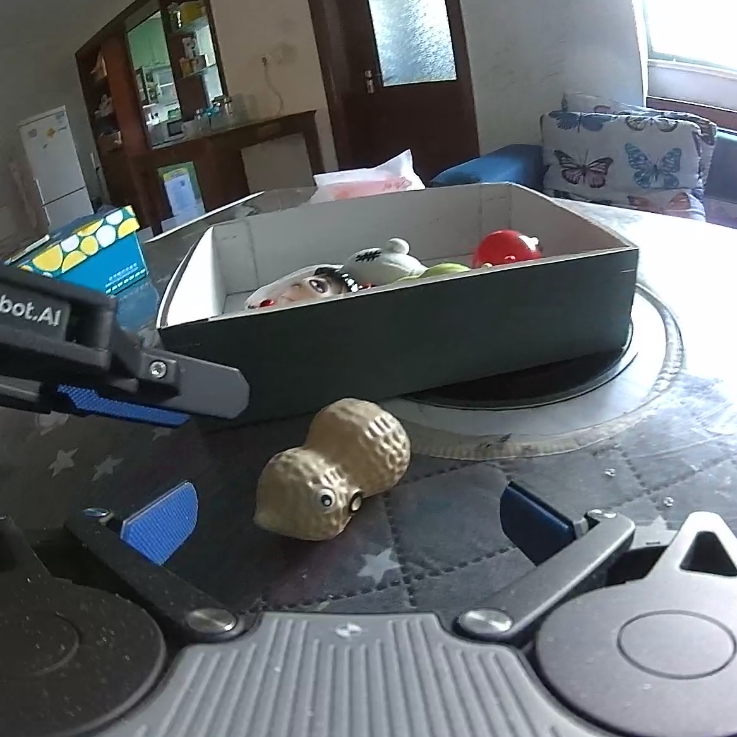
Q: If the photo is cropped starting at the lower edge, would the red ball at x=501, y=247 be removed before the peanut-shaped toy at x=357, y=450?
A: no
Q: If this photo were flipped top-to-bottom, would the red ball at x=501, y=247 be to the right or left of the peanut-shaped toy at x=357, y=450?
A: right
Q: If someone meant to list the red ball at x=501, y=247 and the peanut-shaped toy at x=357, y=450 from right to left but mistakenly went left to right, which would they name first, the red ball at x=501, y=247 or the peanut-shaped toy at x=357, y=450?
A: the peanut-shaped toy
